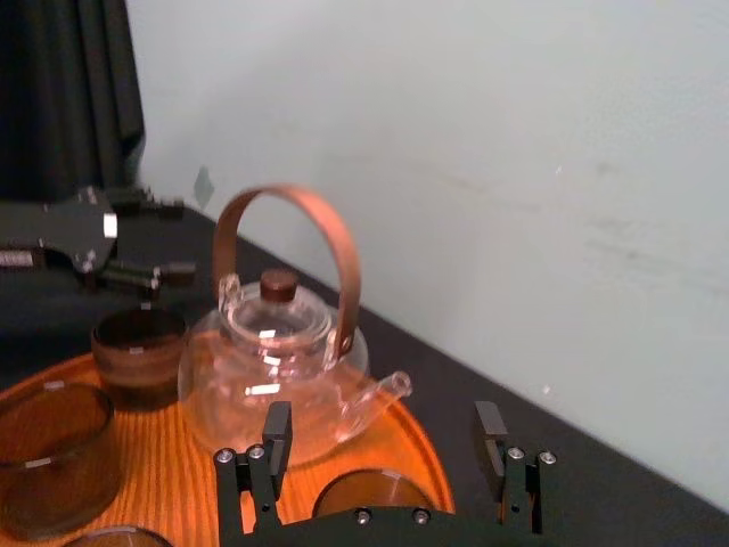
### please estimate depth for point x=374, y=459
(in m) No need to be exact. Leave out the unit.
0.33

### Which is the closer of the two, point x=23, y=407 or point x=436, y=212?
point x=23, y=407

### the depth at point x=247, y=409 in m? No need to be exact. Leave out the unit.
0.29

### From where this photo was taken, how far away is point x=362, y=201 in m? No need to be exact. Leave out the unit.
0.53

